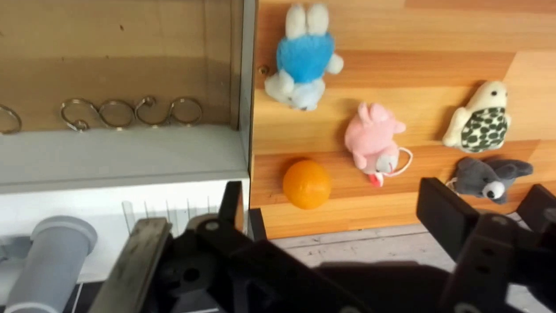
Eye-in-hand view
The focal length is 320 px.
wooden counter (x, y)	(416, 36)
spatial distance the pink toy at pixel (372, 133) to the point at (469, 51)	10.2 centimetres
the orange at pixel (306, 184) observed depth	27.5 centimetres
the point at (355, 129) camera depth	26.9 centimetres
